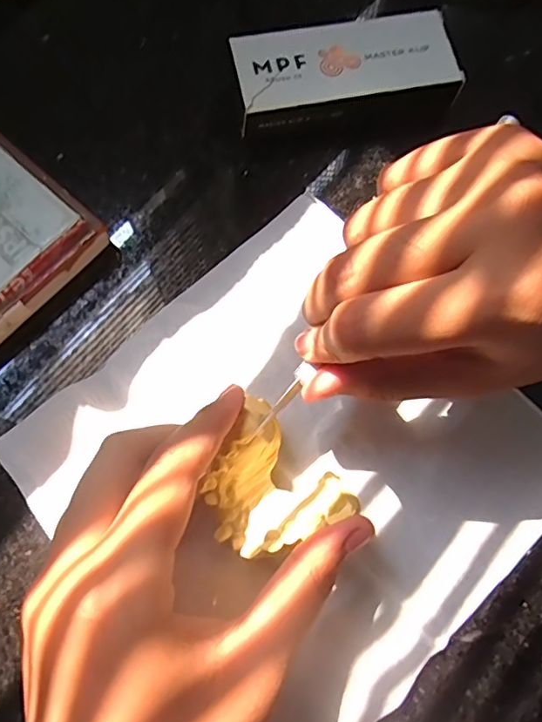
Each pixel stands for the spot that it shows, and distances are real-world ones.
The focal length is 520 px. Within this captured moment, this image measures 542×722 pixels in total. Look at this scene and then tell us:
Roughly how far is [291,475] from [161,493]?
6.9 centimetres

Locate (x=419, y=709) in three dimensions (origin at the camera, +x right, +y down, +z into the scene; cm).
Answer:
(5.4, 12.6, 18.6)

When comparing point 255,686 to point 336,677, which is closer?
point 255,686

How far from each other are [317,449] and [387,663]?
80 mm

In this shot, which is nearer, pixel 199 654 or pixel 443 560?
pixel 199 654

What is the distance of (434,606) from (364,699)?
0.136ft

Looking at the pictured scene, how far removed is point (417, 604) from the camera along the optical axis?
7.64 inches

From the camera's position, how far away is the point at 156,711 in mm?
126

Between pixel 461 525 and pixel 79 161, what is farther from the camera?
pixel 79 161

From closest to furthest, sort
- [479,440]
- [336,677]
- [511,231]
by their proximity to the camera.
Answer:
[511,231]
[336,677]
[479,440]

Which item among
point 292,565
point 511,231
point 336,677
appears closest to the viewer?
point 511,231

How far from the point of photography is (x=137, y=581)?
0.132 meters

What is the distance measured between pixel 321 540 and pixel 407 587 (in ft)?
0.184

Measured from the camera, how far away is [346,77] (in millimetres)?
241

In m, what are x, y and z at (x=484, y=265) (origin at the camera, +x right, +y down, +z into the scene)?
(0.055, -0.024, 0.136)

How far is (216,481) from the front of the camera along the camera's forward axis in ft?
0.606

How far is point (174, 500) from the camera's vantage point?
0.146 m

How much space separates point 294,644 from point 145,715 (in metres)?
0.045

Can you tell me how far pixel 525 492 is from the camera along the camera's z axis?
8.26 inches

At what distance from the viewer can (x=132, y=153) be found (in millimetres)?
251

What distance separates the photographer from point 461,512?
0.674 ft

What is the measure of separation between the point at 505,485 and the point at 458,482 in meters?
0.019

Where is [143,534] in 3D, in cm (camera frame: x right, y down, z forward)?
(-3.4, 4.7, 13.8)
